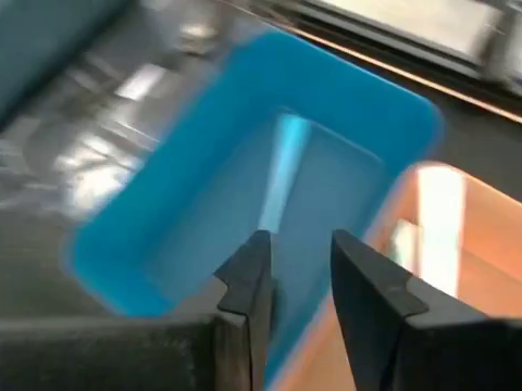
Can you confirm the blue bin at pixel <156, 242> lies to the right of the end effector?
No

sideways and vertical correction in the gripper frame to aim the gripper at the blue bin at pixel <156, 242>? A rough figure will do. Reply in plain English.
The sideways and vertical offset from the gripper's axis to the blue bin at pixel <156, 242> is 9 centimetres left and 6 centimetres down.

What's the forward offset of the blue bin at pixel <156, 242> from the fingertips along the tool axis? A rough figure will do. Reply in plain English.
The blue bin at pixel <156, 242> lies ahead of the gripper tips, along the gripper axis, by 12 centimetres.

